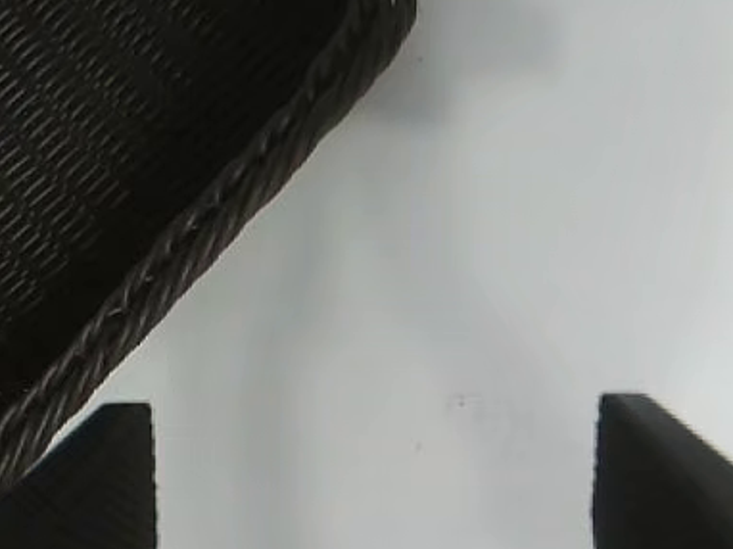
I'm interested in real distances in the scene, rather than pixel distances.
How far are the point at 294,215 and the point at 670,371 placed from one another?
6.04 inches

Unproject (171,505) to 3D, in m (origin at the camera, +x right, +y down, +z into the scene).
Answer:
(-0.081, 0.096, 0.417)

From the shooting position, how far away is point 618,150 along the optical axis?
352 millimetres

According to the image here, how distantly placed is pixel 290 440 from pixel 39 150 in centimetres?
15.4

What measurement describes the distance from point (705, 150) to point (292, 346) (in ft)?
0.57

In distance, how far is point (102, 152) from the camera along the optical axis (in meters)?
0.38

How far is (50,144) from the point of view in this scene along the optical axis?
0.39 meters

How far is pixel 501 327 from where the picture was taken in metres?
0.37

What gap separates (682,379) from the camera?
1.167 feet

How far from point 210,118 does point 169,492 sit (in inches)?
6.26

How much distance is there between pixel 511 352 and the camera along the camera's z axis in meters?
0.37

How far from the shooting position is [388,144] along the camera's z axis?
1.244 ft

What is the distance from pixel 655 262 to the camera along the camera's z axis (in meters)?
0.35

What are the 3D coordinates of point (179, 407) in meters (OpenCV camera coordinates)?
(-0.078, 0.055, 0.414)

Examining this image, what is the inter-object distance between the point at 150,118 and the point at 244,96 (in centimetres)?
4.0

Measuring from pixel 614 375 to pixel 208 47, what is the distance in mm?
194

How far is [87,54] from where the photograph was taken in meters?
0.39

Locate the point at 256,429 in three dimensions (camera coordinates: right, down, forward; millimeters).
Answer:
(-45, 63, 404)
